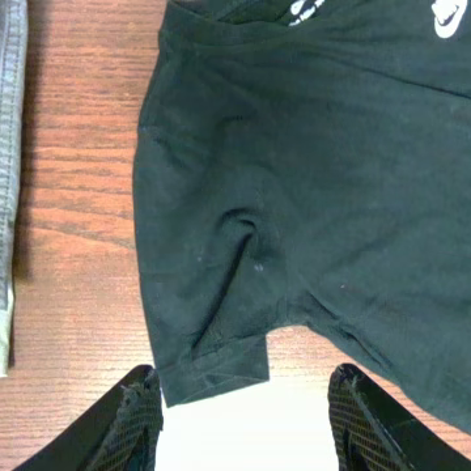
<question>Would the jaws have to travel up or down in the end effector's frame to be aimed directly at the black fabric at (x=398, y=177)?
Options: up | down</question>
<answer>down</answer>
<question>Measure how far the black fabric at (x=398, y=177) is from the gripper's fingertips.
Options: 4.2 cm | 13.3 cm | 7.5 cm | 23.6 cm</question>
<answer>23.6 cm</answer>
